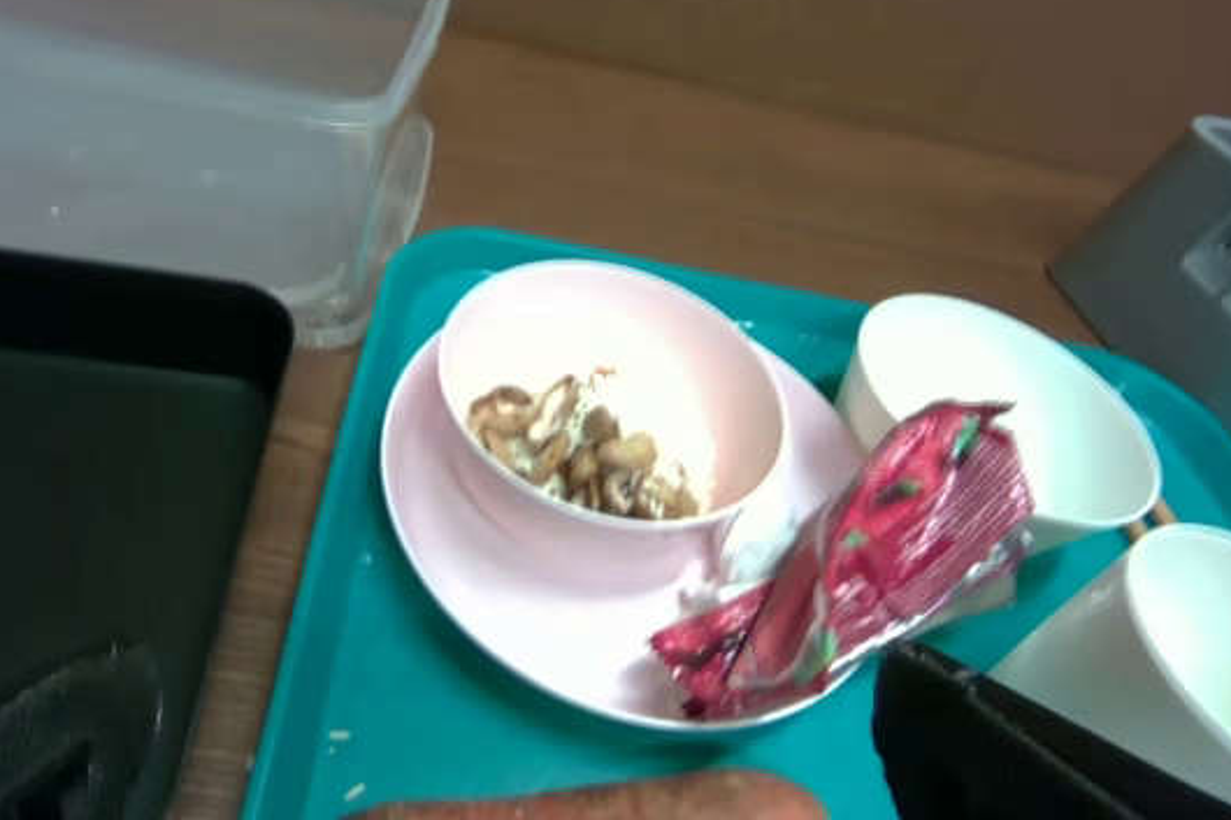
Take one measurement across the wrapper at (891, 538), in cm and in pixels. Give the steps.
True span ≈ 12.2 cm
Endpoints: (674, 674), (1017, 460)
Span in pixels = √((1017 − 674)² + (674 − 460)²) = 404 px
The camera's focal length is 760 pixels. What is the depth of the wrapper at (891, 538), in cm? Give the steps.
Depth = focal length × true span / span in pixels = 760 × 12.2 / 404 = 23.0 cm
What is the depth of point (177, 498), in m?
0.246
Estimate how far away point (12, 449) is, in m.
0.246
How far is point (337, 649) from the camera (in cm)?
22.4
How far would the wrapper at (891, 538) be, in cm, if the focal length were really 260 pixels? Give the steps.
Depth = focal length × true span / span in pixels = 260 × 12.2 / 404 = 7.9 cm
